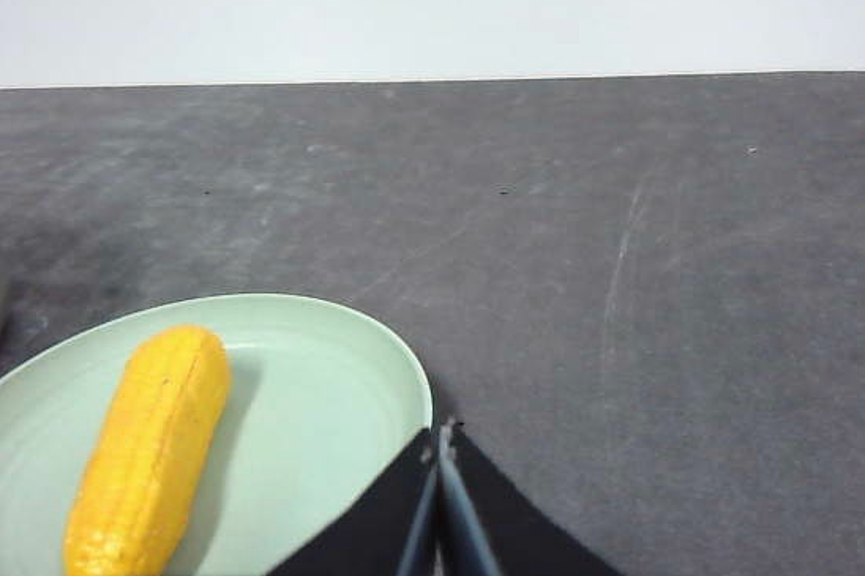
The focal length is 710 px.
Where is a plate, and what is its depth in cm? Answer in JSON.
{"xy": [330, 395], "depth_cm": 32.5}
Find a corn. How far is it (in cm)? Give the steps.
Position in the image: (128, 523)
Endpoints: (99, 444), (197, 478)
Apparent size = √((197 − 99)² + (478 − 444)²) = 104 px
Physical size ≈ 3.7 cm
Depth = focal length × physical size / apparent size = 710 × 3.7 / 104 = 25.3 cm
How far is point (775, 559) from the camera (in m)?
0.246
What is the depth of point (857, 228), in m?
0.434
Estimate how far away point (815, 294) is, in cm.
37.8
